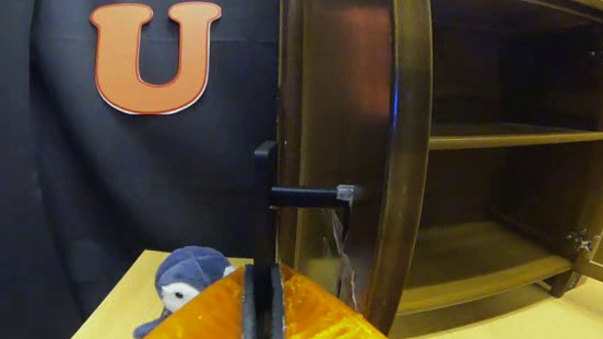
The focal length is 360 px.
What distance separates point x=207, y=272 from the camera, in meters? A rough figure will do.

0.36 m.

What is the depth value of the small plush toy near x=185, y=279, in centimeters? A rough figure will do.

34 cm.

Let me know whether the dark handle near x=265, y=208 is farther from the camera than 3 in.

Yes.

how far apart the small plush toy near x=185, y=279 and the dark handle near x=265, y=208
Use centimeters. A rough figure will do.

26 cm.

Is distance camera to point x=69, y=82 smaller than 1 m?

Yes.

